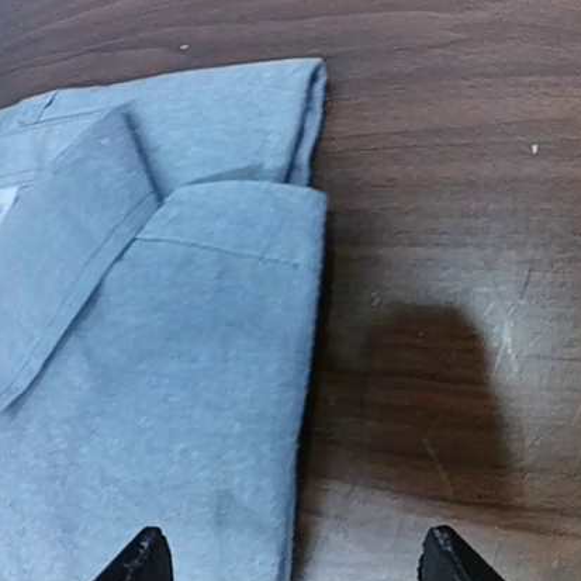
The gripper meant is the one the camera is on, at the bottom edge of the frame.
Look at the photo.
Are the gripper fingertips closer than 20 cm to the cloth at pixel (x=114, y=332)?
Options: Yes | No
Yes
